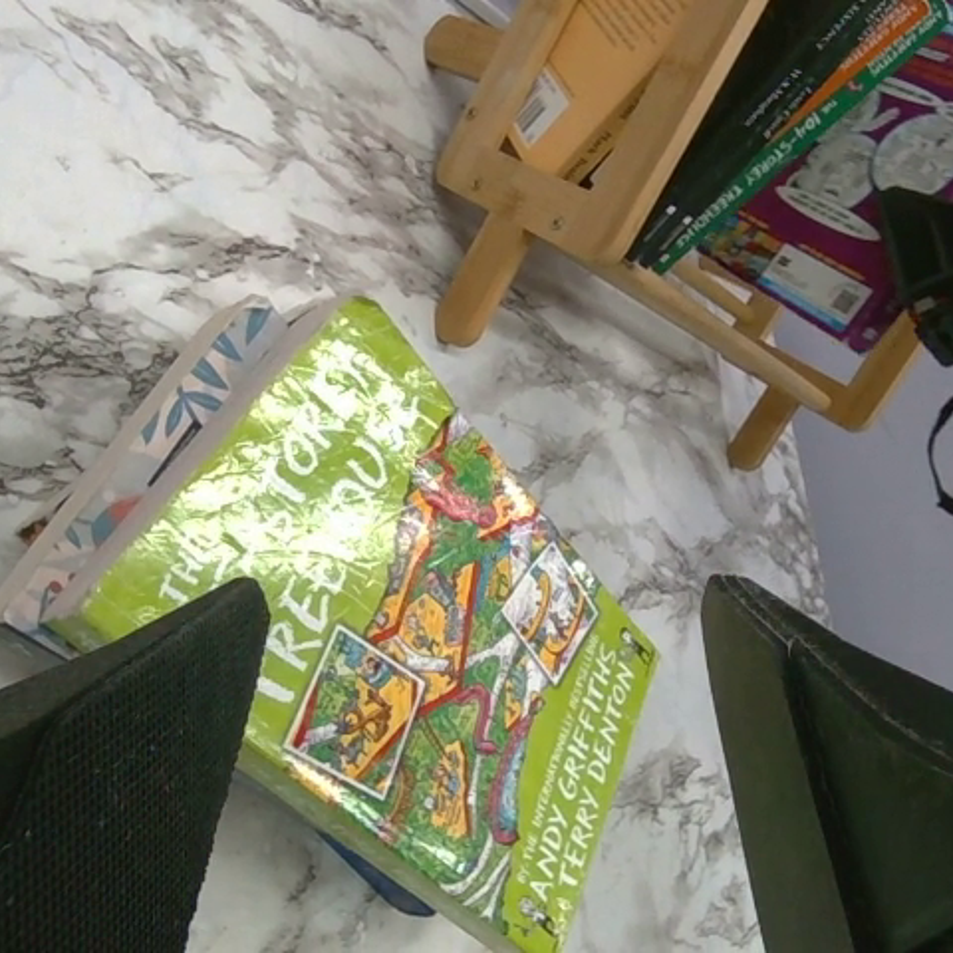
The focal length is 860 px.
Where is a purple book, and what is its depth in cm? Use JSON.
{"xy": [940, 134], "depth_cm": 46.4}
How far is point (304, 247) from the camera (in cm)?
40.2
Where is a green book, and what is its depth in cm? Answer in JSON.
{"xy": [461, 660], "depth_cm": 28.4}
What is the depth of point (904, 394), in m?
0.84
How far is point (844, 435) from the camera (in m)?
0.87
